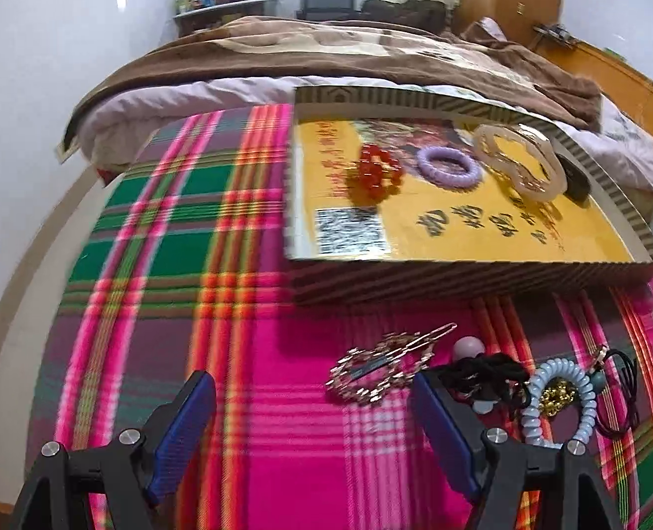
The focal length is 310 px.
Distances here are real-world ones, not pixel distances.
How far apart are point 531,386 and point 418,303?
2.80 inches

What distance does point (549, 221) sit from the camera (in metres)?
0.19

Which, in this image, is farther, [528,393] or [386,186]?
[386,186]

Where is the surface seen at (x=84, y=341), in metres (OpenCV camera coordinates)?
(-0.135, 0.039, 0.126)

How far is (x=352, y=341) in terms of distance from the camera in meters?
0.14

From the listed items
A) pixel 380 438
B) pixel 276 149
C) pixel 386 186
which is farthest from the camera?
pixel 276 149

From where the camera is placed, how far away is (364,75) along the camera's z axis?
1.850ft

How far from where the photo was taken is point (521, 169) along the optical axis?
21.0 cm

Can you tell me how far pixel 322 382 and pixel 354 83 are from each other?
57.6cm

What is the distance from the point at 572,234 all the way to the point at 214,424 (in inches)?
10.97

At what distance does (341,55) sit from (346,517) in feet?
2.96

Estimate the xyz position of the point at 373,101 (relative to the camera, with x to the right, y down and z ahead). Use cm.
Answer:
(4.9, -16.9, 27.9)

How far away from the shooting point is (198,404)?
91 millimetres

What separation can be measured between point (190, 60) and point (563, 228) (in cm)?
81.9

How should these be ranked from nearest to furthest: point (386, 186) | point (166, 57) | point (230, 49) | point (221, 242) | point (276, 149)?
point (221, 242) < point (386, 186) < point (276, 149) < point (166, 57) < point (230, 49)

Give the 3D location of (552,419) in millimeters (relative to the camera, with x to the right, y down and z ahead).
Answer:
(114, 73, 106)

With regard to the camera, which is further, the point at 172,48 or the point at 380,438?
the point at 172,48

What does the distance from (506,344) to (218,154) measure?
0.838ft

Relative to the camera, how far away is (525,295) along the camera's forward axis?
0.502 ft

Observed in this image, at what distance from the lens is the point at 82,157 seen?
104.9 centimetres

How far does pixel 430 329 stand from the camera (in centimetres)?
13.9

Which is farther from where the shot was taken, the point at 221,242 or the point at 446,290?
the point at 221,242

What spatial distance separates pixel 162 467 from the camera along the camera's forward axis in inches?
2.31
